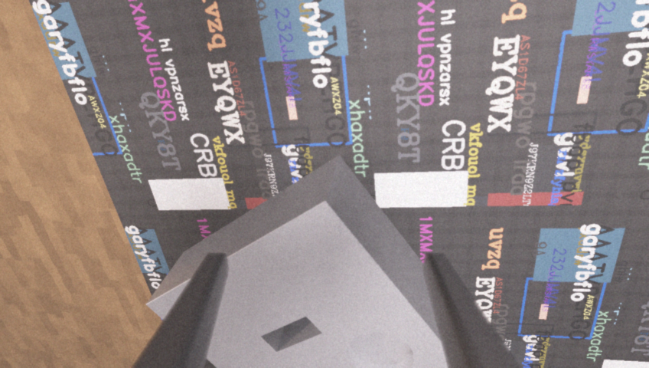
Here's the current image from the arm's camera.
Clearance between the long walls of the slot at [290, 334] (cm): 2 centimeters
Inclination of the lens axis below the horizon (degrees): 59°
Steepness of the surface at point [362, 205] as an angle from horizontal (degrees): 90°
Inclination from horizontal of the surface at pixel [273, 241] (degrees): 0°
